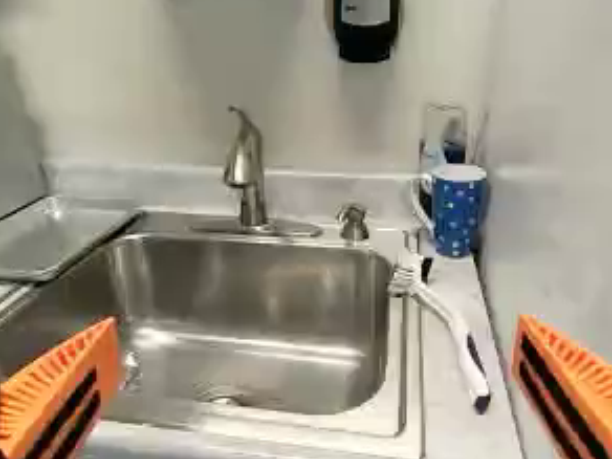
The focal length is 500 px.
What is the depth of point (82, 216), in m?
1.01
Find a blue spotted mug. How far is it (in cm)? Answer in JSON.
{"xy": [457, 185], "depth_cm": 78.2}
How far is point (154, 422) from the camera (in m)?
0.51
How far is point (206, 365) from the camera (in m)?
0.88
